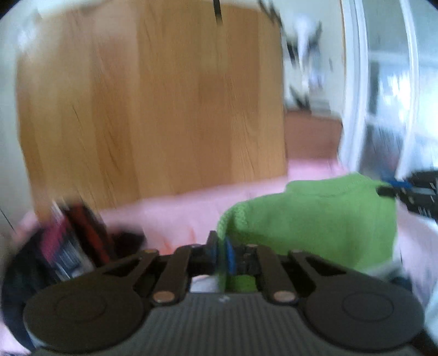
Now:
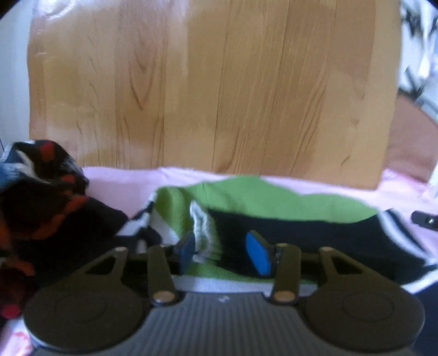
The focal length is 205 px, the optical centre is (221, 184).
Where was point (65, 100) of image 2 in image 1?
[61, 170]
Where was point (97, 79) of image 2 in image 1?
[84, 152]
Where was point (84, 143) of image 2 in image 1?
[81, 199]
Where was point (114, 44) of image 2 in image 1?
[93, 127]
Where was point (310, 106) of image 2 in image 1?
[221, 139]
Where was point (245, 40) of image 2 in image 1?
[174, 110]
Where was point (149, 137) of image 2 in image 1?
[128, 184]
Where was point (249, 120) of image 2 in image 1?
[187, 159]
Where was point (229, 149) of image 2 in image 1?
[180, 179]
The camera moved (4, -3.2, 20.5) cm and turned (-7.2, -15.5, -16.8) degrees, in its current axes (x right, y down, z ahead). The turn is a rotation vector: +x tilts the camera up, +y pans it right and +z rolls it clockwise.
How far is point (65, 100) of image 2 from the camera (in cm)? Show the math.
Same point in image 1: (61, 170)
Lens distortion: too large to triangulate
Depth by eye ≈ 27.9 cm
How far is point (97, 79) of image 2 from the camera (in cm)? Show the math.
Same point in image 1: (84, 152)
Lens distortion: too large to triangulate
Depth by eye ≈ 26.9 cm
